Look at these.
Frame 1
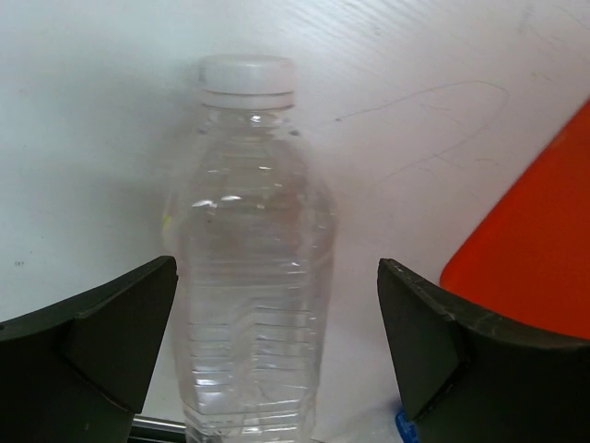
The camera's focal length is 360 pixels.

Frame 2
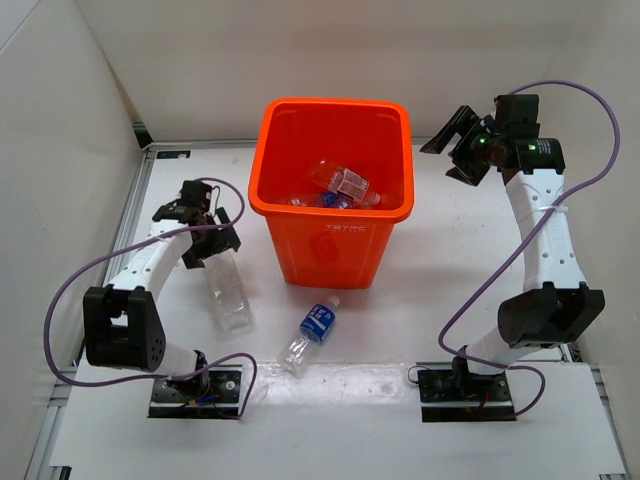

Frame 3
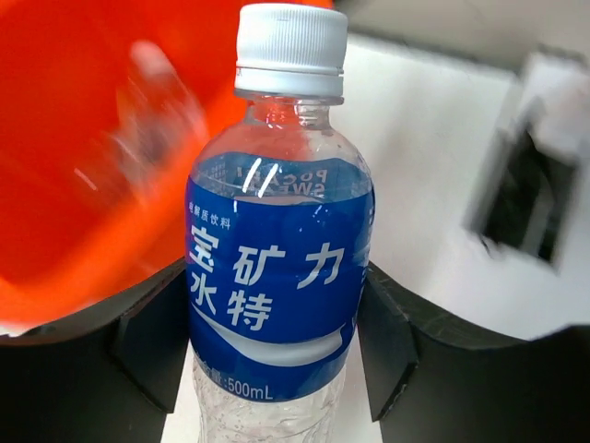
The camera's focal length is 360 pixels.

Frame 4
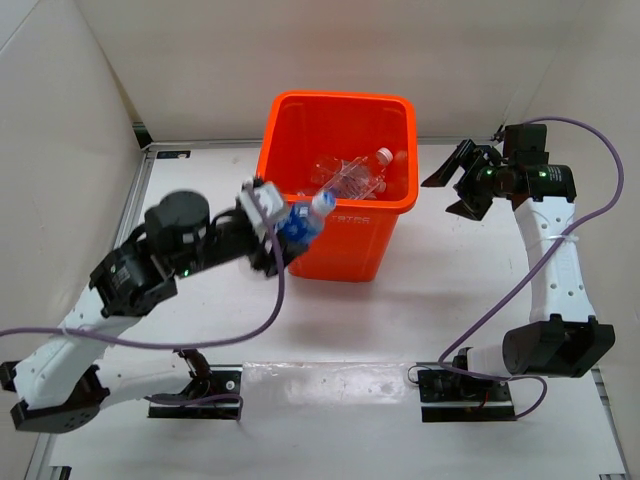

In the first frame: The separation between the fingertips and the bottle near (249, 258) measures 9.7cm.
